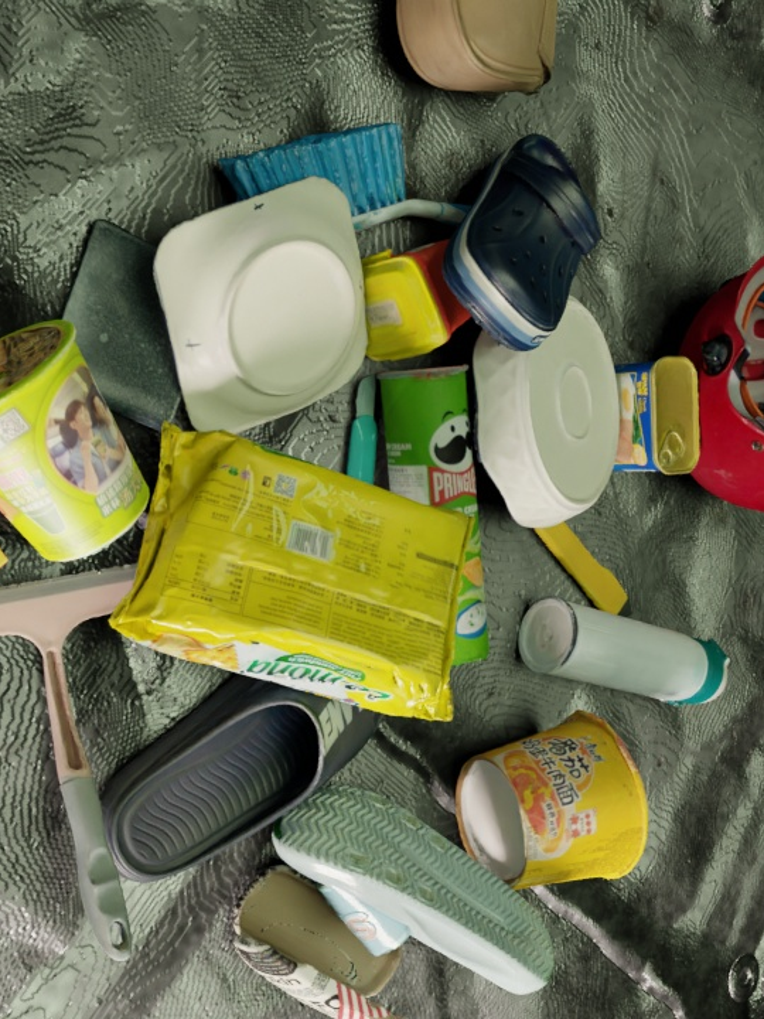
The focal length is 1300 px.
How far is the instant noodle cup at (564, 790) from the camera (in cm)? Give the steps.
Edges: (455, 802), (647, 802)
Physical size across the line of sight: about 15.8 cm
Apparent size = 647 - 455 = 192 px
Depth = focal length * physical size / apparent size = 1300 * 15.8 / 192 = 107.0 cm
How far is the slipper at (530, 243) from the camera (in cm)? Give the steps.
Edges: (571, 166), (479, 326)
Physical size across the line of sight: about 13.9 cm
Apparent size = sqrt((571 - 479)^2 + (326 - 166)^2) = 185 px
Depth = focal length * physical size / apparent size = 1300 * 13.9 / 185 = 97.7 cm
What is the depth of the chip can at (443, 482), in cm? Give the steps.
Edges: (431, 367), (458, 665)
Physical size across the line of sight: about 23.5 cm
Apparent size = sqrt((458 - 431)^2 + (665 - 367)^2) = 299 px
Depth = focal length * physical size / apparent size = 1300 * 23.5 / 299 = 102.2 cm
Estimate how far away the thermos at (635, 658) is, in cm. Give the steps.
Edges: (520, 627), (727, 679)
Physical size across the line of sight: about 19.2 cm
Apparent size = sqrt((727 - 520)^2 + (679 - 627)^2) = 213 px
Depth = focal length * physical size / apparent size = 1300 * 19.2 / 213 = 117.2 cm
